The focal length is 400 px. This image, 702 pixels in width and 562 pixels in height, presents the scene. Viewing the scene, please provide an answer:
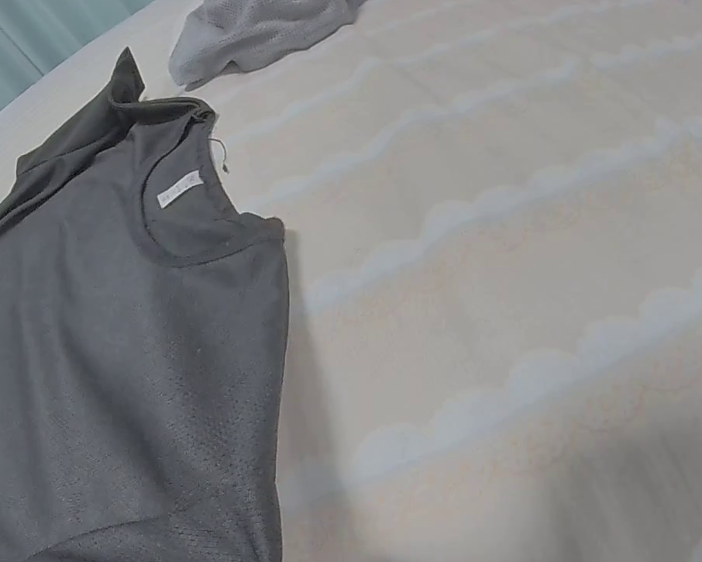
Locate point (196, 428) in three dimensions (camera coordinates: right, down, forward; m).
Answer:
(-0.057, 0.054, 0.136)

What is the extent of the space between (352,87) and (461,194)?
13.4 centimetres

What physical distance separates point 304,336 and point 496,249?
8.7cm

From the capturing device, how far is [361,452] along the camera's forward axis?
0.430ft

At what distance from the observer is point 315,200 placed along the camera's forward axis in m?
0.215

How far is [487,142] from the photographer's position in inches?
8.22

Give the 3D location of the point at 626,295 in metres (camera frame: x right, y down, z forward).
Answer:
(0.104, 0.001, 0.143)

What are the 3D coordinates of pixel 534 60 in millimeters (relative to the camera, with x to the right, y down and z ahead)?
(120, -143, 249)

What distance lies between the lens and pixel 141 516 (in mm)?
118

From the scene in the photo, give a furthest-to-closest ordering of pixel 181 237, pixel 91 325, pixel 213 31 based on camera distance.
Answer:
pixel 213 31 → pixel 181 237 → pixel 91 325

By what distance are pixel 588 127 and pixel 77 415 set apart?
0.961 ft

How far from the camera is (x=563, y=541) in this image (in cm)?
10.0

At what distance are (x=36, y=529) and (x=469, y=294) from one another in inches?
8.46

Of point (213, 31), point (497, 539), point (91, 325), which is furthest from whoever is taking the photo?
point (213, 31)

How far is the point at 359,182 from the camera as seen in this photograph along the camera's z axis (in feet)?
0.704

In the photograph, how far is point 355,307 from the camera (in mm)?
169

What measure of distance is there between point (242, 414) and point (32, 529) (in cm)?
12.1

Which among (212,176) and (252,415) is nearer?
(252,415)

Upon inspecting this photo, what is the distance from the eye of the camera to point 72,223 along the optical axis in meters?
0.275

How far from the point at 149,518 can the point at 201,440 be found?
36 mm

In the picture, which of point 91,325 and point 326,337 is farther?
point 91,325

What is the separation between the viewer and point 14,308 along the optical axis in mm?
221

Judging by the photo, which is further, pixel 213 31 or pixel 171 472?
pixel 213 31
